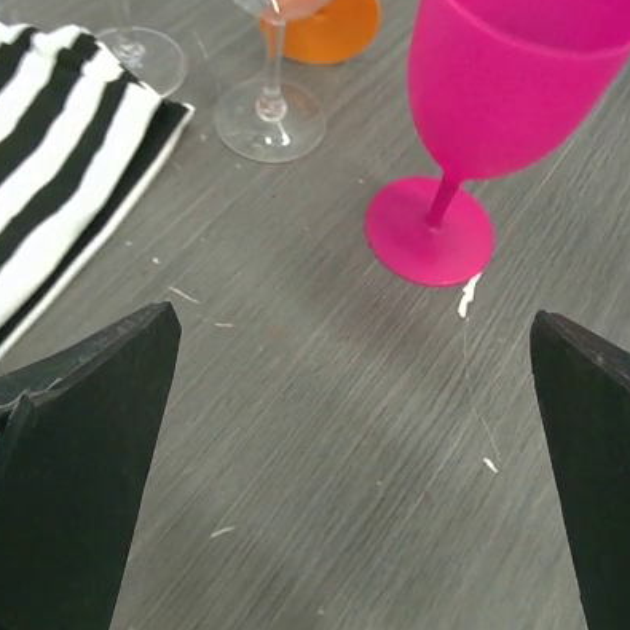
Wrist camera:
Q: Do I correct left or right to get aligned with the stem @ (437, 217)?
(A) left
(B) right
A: (B)
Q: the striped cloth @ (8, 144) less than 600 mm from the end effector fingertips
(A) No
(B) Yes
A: (B)
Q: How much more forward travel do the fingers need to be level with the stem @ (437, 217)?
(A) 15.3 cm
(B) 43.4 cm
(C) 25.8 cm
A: (A)
